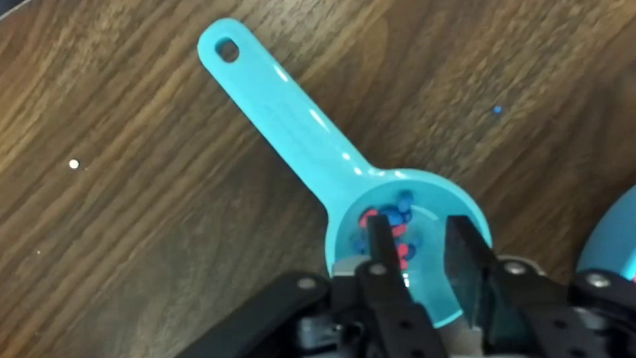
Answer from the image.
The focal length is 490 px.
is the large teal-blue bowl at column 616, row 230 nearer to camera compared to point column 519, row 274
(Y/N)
N
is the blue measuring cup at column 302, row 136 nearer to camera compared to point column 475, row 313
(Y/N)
N
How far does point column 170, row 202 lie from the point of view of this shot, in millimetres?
212 mm
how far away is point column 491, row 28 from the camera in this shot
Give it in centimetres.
20.5 cm
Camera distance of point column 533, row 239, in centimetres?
22.3 cm
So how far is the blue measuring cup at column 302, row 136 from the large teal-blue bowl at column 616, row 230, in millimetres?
126 mm
